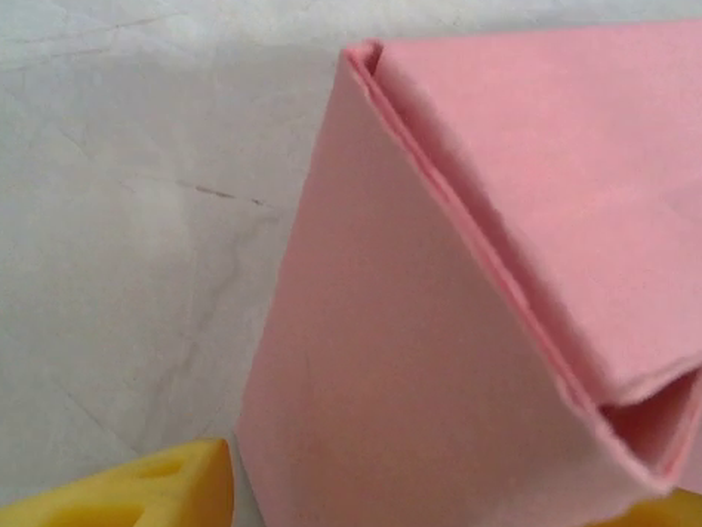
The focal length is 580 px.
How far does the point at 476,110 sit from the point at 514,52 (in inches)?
0.53

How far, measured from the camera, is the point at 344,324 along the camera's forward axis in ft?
0.225

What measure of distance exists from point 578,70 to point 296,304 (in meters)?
0.045

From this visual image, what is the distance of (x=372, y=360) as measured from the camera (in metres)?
0.065

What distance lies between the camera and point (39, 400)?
0.120 m

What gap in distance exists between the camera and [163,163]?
0.151 m

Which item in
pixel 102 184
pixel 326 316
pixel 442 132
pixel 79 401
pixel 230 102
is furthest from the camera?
pixel 230 102

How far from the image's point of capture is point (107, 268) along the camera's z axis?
0.135 meters

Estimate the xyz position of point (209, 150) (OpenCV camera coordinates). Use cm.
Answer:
(-3.8, -3.1, 15.7)

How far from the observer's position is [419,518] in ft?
0.211

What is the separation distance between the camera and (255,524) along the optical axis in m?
0.125

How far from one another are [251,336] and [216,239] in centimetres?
2.7

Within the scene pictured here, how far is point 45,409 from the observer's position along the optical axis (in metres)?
0.119

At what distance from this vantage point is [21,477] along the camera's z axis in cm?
11.3

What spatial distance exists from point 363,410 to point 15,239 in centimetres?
10.1

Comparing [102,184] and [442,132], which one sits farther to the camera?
[102,184]

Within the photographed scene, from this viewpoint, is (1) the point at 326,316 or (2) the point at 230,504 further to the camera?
(2) the point at 230,504

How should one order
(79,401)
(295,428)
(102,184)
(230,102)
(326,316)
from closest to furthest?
(326,316) < (295,428) < (79,401) < (102,184) < (230,102)

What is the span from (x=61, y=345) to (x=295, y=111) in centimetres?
9.1

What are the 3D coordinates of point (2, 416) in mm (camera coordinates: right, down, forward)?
(-70, 31, 116)

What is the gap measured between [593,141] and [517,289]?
2.1 cm

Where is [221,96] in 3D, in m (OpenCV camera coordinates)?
(-0.037, -0.048, 0.165)
